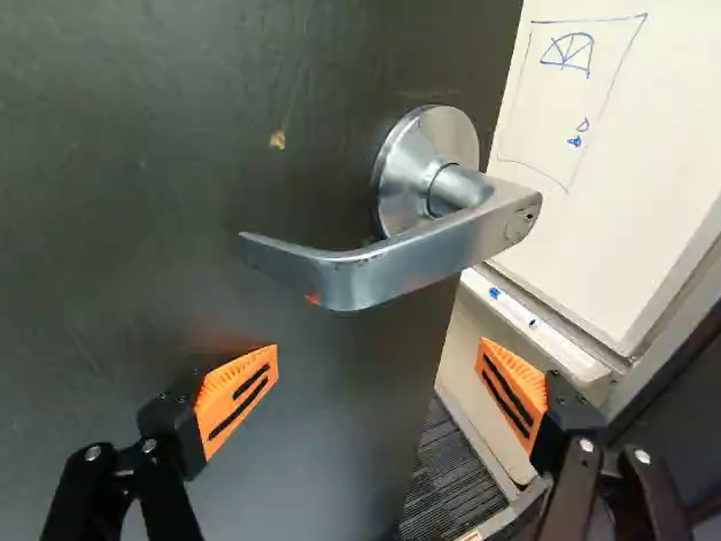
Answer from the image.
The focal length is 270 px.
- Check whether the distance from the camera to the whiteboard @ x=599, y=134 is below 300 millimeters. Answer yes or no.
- No
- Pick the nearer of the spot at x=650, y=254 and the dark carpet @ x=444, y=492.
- The spot at x=650, y=254
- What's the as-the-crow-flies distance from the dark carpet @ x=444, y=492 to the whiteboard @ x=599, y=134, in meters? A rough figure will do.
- 1.01 meters
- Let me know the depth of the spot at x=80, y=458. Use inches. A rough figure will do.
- 4 inches
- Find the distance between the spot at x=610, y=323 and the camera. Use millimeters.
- 440 millimeters
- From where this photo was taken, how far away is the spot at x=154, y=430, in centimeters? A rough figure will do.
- 10 centimeters
